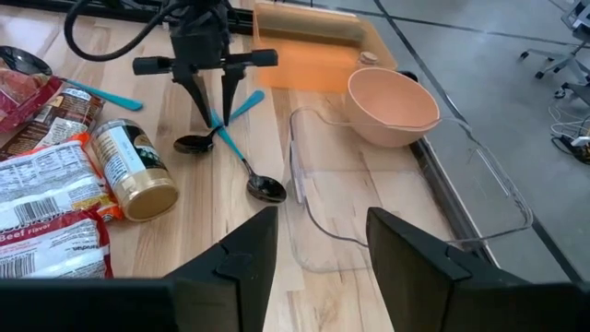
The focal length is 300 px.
Can you measure the point at (456,54) to the point at (200,266) in m? Roughly is fine. Leave out the unit. Answer: 3.30
From the camera's point of view, how much farther is the point at (456,54) than the point at (323,309) in m? Roughly is fine. Leave out the unit. Answer: 2.47
Checking: how far is the point at (410,49) from my camera right now in m? Roughly is fine. Leave out the unit. Answer: 2.66
Estimate how far from the lens the point at (185,206) is. Answer in m. Roughly is fine. Leave out the unit. Answer: 0.36
Need the closer of the point at (188,115) and the point at (200,266) to the camera. Answer: point at (200,266)
